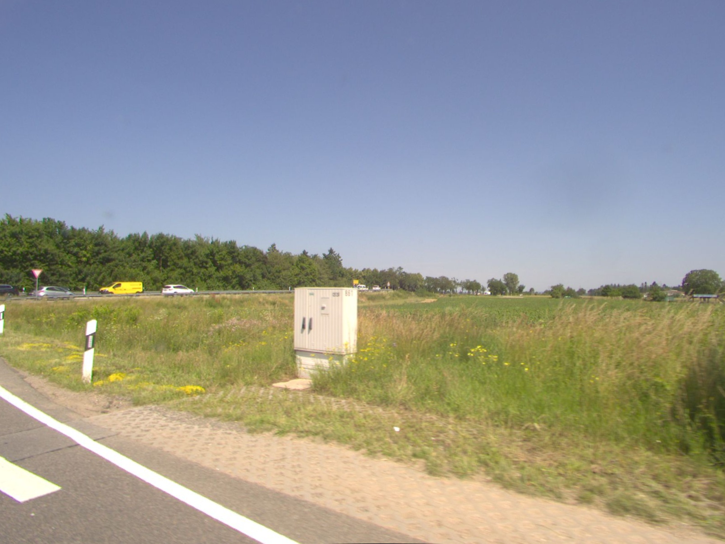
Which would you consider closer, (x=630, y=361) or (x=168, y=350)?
(x=630, y=361)

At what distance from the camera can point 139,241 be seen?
75.5 metres

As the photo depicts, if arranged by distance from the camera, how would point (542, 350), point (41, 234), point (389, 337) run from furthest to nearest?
point (41, 234) > point (389, 337) > point (542, 350)

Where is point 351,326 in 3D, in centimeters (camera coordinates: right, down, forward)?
(-17, 89, 757)

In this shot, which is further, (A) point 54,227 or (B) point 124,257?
(B) point 124,257

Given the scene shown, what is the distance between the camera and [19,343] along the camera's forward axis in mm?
11634

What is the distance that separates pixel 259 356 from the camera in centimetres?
800

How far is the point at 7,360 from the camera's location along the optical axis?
31.2 feet

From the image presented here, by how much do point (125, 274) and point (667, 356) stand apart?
75.5m

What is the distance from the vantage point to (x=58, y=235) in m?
66.0

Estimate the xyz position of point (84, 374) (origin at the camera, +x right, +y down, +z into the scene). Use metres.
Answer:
(-4.46, 1.58, 7.35)

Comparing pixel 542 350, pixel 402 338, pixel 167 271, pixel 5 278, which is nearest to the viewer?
pixel 542 350

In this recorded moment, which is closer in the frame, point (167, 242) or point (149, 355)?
point (149, 355)

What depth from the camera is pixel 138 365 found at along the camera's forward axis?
893 cm

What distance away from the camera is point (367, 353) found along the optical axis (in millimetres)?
7176

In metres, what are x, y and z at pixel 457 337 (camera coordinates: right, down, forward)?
(1.71, 1.11, 7.84)

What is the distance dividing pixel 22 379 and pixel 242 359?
338 cm

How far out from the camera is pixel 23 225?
200 feet

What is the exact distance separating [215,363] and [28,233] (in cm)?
6711

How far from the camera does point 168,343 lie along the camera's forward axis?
37.5 ft

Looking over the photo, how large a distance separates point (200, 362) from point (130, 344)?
11.1ft

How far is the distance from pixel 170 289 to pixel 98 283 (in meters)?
13.2

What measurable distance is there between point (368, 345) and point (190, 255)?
8016cm
